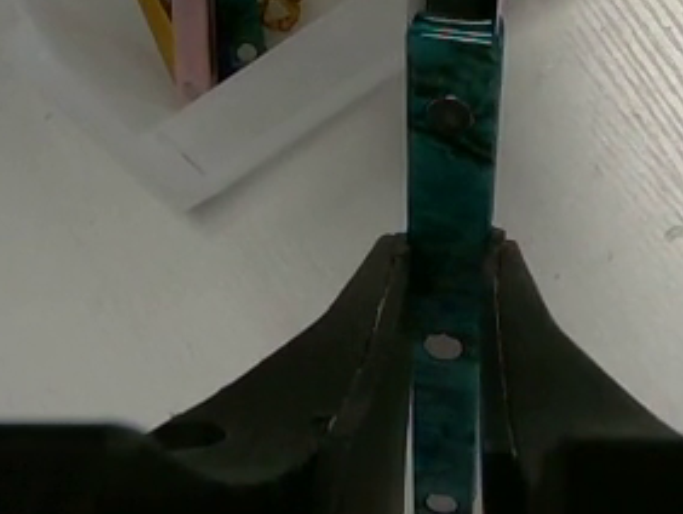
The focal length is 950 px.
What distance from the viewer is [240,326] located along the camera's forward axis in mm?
329

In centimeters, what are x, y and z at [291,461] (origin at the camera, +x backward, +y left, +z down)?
(-6.9, 0.3, 1.4)

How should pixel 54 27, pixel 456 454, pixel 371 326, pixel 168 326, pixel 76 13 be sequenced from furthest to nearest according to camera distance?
pixel 168 326
pixel 76 13
pixel 54 27
pixel 456 454
pixel 371 326

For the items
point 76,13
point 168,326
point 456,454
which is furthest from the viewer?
point 168,326

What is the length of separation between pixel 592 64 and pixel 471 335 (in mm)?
181

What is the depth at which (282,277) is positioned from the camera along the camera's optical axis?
1.067 ft

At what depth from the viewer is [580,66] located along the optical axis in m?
0.296

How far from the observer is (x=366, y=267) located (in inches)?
5.10

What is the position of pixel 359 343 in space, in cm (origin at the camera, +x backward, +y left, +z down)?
(-10.1, -0.2, 0.9)

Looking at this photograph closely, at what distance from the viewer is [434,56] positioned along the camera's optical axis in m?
0.116

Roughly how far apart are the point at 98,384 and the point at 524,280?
9.79 inches

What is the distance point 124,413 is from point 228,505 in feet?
1.001

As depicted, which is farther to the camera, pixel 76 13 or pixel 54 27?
pixel 76 13

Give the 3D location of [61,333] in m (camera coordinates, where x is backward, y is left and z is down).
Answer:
(-0.348, 0.094, 0.025)

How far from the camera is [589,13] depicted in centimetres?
29.5

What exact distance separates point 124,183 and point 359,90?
0.098 m

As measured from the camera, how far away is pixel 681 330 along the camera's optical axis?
287 mm

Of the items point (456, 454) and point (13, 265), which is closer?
point (456, 454)

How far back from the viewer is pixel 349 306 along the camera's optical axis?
113 mm

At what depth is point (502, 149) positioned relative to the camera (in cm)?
30.3

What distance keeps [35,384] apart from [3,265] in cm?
4.3

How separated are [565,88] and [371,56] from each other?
0.214 feet

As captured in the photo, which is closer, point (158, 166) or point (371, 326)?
point (371, 326)
